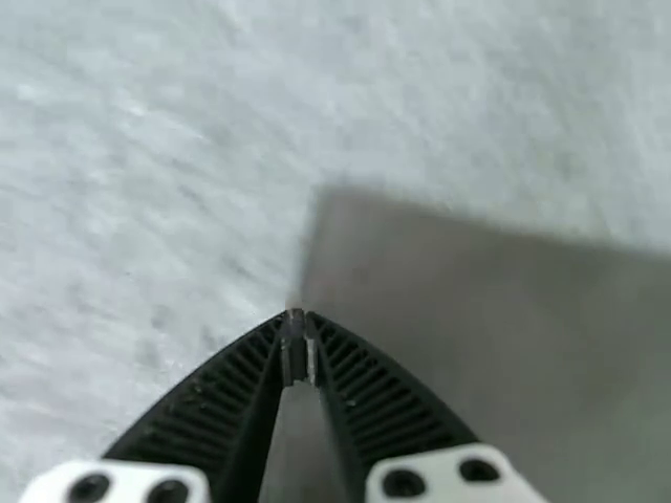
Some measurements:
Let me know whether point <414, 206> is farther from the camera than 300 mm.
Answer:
nope
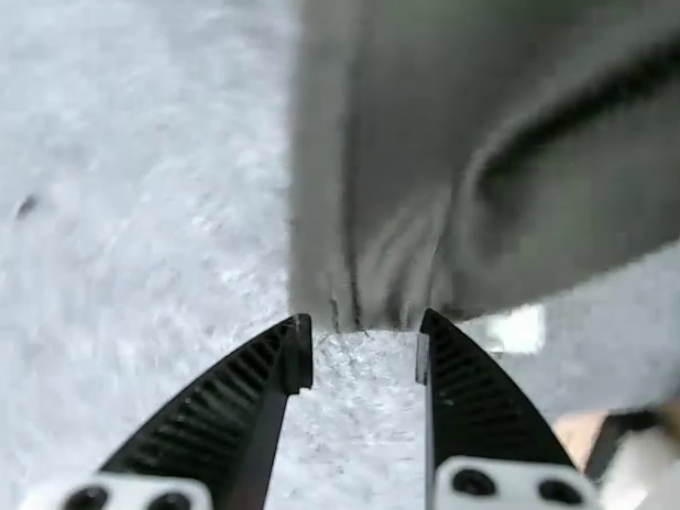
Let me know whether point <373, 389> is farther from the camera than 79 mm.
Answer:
yep
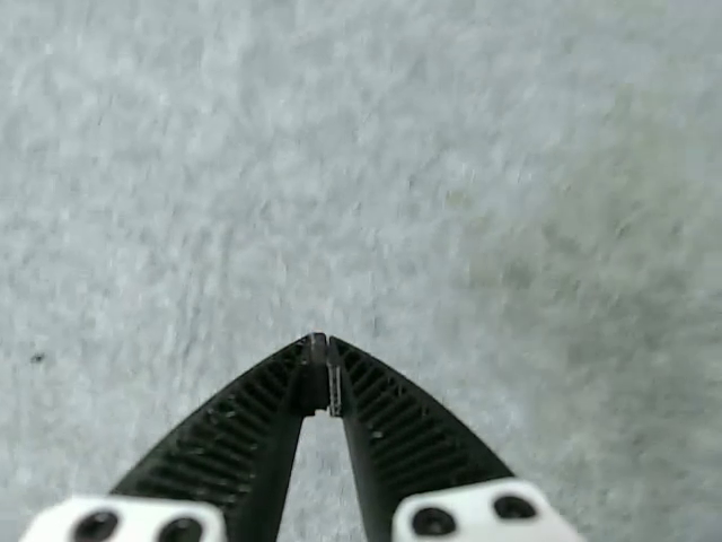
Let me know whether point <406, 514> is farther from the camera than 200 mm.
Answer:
nope
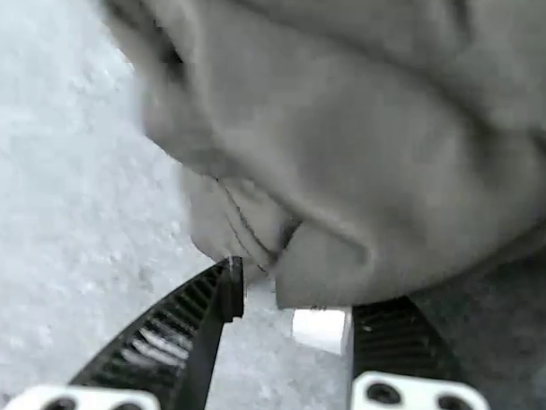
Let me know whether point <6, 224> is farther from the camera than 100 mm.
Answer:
yep
